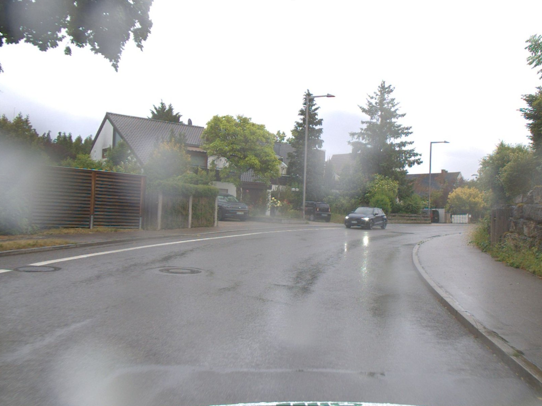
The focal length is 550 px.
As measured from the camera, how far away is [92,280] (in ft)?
30.7

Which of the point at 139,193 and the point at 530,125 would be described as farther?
the point at 139,193

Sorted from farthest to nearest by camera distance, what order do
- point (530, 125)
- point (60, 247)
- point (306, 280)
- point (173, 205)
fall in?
1. point (173, 205)
2. point (530, 125)
3. point (60, 247)
4. point (306, 280)

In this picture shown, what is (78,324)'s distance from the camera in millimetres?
6374

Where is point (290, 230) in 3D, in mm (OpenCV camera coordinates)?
(956, 1321, 27474)

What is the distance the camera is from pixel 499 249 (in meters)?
14.7

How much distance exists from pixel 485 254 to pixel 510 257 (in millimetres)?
2124

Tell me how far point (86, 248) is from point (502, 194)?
13.8 meters

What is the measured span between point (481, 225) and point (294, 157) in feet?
103

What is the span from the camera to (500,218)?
1623 centimetres

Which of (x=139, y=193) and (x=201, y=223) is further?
(x=201, y=223)

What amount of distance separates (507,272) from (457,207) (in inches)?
2406

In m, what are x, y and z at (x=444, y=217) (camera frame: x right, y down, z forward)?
(22.56, 1.84, 70.47)

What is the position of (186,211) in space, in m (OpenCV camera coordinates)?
(-3.83, 0.37, 25.07)

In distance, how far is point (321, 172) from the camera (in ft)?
164

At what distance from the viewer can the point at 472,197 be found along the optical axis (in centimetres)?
6734

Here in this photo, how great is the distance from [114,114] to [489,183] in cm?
3329

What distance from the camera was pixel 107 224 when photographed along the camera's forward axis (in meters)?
20.6

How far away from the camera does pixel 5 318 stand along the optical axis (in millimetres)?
6429

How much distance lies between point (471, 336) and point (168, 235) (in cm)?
1512

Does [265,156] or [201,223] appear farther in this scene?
[265,156]

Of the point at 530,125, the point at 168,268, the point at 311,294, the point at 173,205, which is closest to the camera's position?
the point at 311,294

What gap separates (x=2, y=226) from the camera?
16.8 metres
